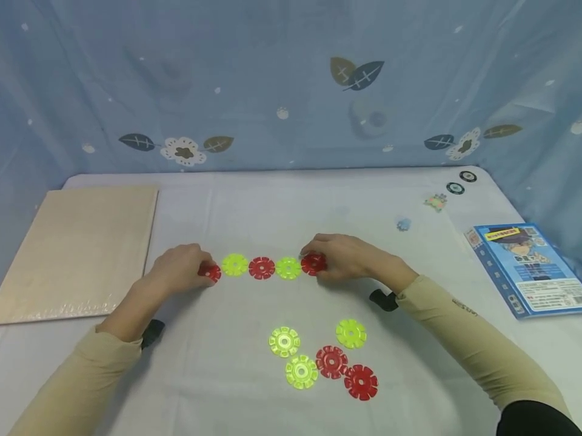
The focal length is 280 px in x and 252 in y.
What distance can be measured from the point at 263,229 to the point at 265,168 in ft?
0.57

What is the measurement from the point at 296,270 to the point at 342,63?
0.39m

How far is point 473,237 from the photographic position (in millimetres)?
575

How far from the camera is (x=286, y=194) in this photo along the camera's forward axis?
0.63m

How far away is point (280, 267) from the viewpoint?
20.50 inches

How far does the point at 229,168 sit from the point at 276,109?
7.66 inches

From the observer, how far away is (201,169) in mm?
639

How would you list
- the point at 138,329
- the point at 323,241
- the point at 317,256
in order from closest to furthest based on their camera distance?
1. the point at 138,329
2. the point at 323,241
3. the point at 317,256

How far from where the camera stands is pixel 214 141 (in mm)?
564

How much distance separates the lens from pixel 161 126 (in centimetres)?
53.5

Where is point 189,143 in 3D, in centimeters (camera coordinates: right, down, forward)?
(-20.8, -16.8, 56.7)

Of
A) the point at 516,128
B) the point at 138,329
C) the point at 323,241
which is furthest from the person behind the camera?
the point at 516,128

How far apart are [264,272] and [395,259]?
223 millimetres

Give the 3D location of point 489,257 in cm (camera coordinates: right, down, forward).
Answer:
(37.0, 8.2, 54.9)

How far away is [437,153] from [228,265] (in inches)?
21.50

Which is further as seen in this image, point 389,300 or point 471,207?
point 471,207

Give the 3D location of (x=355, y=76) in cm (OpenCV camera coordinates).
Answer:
(10.6, -25.6, 46.9)

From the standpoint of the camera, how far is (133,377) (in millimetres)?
396

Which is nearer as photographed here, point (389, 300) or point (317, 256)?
point (389, 300)

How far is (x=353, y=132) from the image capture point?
0.56m

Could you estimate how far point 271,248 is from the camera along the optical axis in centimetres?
54.0

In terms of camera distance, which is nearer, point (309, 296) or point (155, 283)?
point (155, 283)

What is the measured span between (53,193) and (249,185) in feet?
1.33
